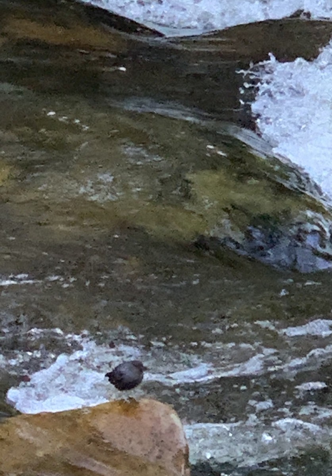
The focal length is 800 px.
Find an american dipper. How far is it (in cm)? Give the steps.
Location: (127, 375)
Edge pixels: (110, 381), (144, 367)
Apparent size = sqrt((144 - 110)^2 + (381 - 367)^2) = 37 px
Actual size ≈ 14.0 cm
Depth = focal length * actual size / apparent size = 800 * 14.0 / 37 = 302.7 cm
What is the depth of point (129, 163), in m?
3.219
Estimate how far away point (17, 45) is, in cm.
322.1
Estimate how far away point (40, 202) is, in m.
3.120
